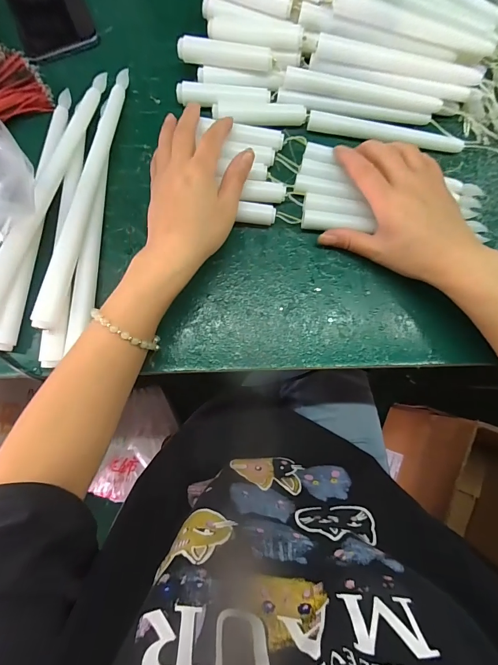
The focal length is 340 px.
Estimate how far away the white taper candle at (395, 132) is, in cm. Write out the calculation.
Opposite edges: (308, 120), (464, 146)
Physical span ≈ 15.0 cm
Span in the image = √((464 − 308)² + (146 − 120)²) = 158 px
Distance = focal length × physical span / span in the image = 340 × 15.0 / 158 = 32.3 cm
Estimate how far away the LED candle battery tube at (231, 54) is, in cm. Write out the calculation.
Opposite edges: (176, 48), (273, 61)
Physical span ≈ 8.9 cm
Span in the image = √((273 − 176)² + (61 − 48)²) = 98 px
Distance = focal length × physical span / span in the image = 340 × 8.9 / 98 = 30.9 cm
